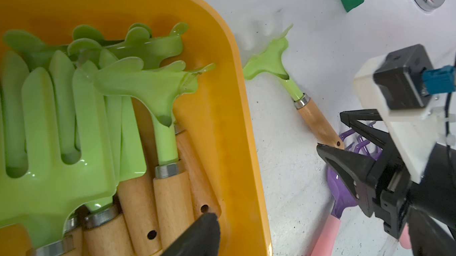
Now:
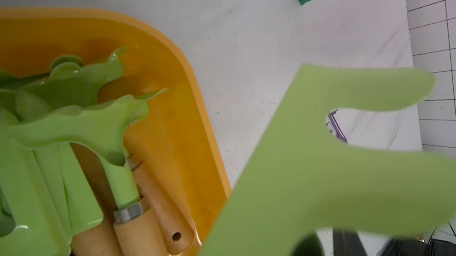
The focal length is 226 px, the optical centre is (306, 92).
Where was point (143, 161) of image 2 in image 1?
[187, 130]
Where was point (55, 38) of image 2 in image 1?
[135, 8]
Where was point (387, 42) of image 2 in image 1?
[439, 61]
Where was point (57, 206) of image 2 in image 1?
[113, 149]
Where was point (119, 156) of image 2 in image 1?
[167, 119]
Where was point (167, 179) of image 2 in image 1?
[205, 154]
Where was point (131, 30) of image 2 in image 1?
[191, 7]
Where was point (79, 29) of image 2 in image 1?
[152, 1]
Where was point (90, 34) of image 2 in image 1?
[160, 8]
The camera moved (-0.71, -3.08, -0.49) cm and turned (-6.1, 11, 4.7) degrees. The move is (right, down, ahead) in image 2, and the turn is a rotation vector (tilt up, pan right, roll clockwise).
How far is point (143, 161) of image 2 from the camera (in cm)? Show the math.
Same point in image 1: (187, 130)
Lens distortion: small, but non-square pixels can throw off triangulation
Estimated depth ≈ 18.5 cm
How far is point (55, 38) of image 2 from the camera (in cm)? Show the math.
Same point in image 1: (135, 8)
Lens distortion: small, but non-square pixels can throw off triangulation
Estimated depth ≈ 13.4 cm
